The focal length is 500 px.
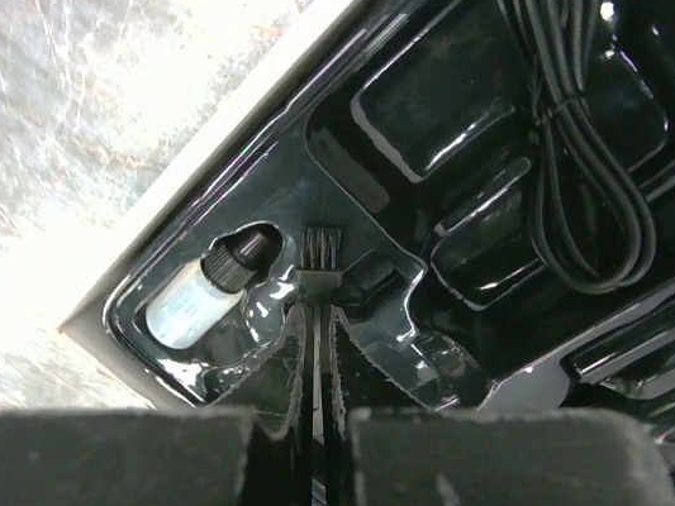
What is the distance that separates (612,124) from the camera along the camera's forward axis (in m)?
0.158

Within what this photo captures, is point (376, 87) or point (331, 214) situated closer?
point (331, 214)

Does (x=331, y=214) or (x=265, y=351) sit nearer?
(x=331, y=214)

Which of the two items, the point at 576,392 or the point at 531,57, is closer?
the point at 531,57

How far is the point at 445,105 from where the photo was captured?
163 millimetres

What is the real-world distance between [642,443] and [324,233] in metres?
0.110

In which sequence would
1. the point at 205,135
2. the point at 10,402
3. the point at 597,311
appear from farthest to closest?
the point at 10,402 > the point at 597,311 > the point at 205,135

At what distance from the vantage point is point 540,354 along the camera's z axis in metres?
0.153

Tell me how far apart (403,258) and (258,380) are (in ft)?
0.219

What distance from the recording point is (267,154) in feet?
0.433

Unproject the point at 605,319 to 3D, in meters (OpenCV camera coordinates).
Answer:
(0.077, 0.019, 0.144)

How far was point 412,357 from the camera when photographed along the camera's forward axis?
159 millimetres

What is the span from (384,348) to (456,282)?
4.1cm

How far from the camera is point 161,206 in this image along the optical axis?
0.444 feet

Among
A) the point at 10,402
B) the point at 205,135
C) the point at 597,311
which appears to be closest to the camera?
the point at 205,135

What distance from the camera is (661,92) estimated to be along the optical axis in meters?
0.149

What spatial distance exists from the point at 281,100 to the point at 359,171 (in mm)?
38

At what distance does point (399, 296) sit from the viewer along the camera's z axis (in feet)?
0.487

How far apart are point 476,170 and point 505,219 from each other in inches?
0.93

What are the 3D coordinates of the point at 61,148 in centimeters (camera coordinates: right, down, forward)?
(-11.3, -4.3, 19.9)

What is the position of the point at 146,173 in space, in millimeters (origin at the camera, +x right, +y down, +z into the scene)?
(-78, -32, 199)

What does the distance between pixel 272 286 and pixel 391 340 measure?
4.1 centimetres

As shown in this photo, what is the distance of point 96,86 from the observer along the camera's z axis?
0.186 metres
